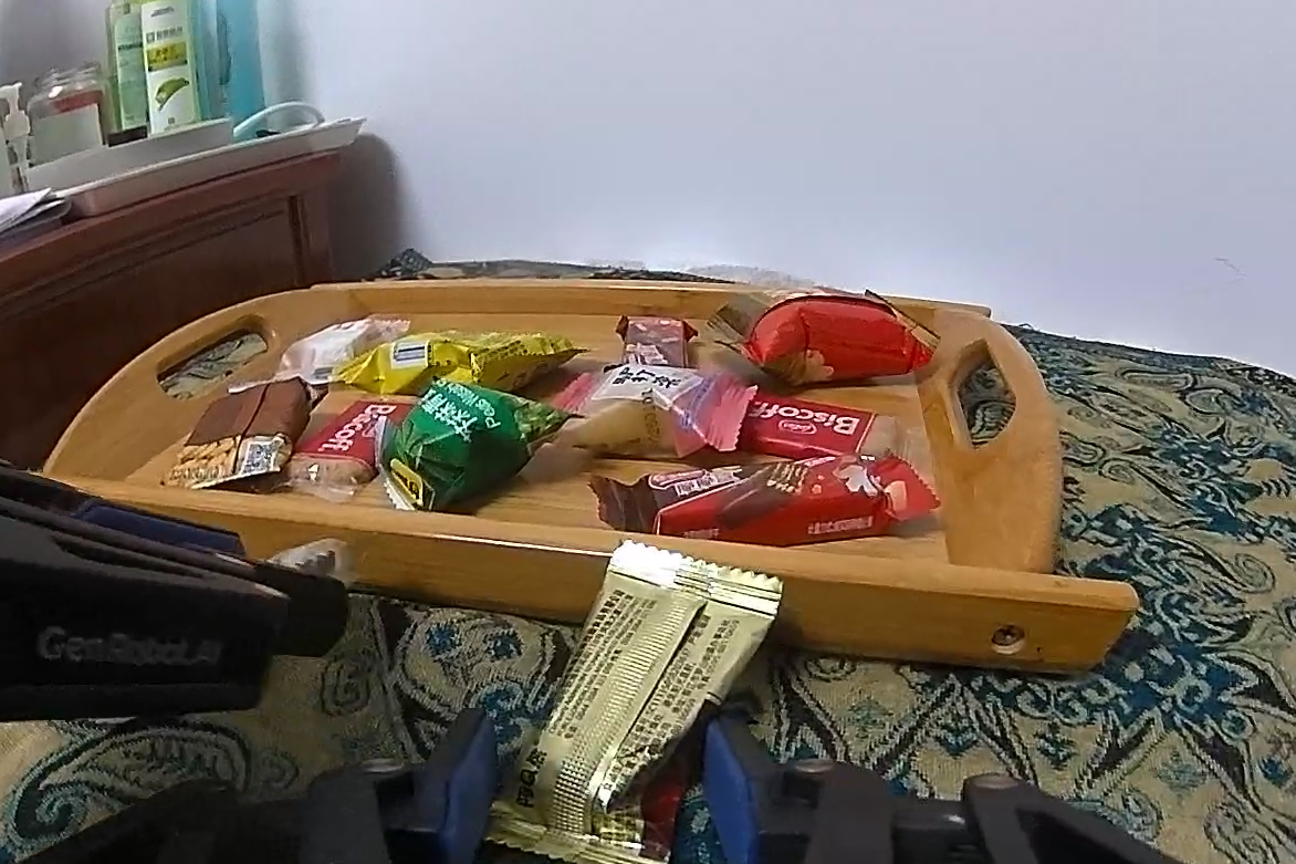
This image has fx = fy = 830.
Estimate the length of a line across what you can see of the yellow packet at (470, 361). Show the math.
Real size ~ 9.5 cm
Edges: (343, 366), (572, 358)
Size in the image = sqrt((572 - 343)**2 + (366 - 358)**2) = 229 px
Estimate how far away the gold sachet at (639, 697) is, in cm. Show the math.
Real size ~ 6.1 cm
Edges: (569, 859), (699, 561)
Size in the image = sqrt((699 - 569)**2 + (859 - 561)**2) = 325 px
Distance = focal length * real size / size in the image = 830 * 6.1 / 325 = 15.6 cm
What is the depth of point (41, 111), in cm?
53.6
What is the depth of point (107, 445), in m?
0.287
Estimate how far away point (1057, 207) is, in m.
0.478
